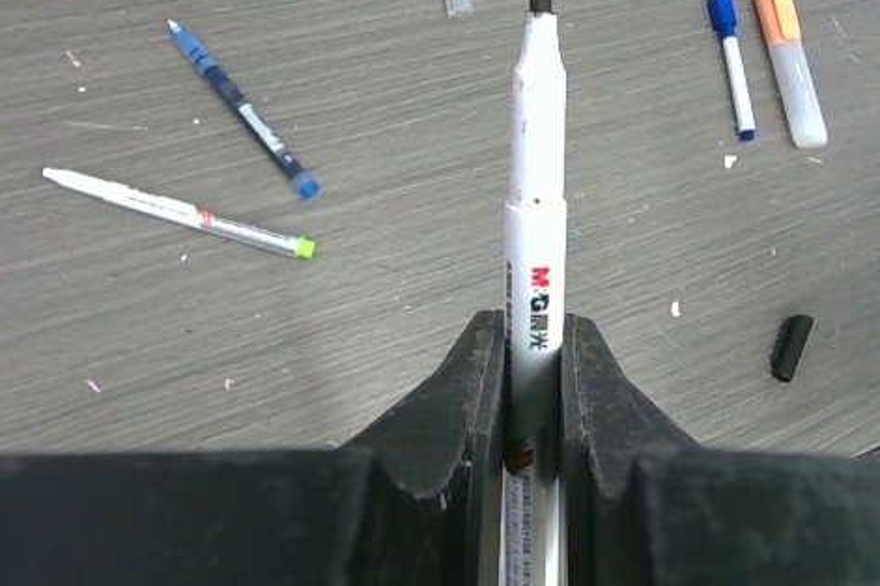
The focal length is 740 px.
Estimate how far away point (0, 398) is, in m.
0.315
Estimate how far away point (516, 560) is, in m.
0.137
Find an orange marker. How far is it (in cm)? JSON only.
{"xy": [774, 0], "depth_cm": 48.9}
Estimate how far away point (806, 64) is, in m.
0.484
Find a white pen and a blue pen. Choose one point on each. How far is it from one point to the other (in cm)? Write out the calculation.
White pen: pixel (533, 219), depth ≈ 11.4 cm
Blue pen: pixel (185, 41), depth ≈ 37.8 cm
Offset across the image ≈ 20.9 cm
Depth offset = 37.8 - 11.4 = 26.4 cm
Straight-line distance = sqrt(offset across the image^2 + depth offset^2) = sqrt(20.9^2 + 26.4^2) = 33.7 cm
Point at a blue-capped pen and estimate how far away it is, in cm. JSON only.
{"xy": [720, 8], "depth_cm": 48.1}
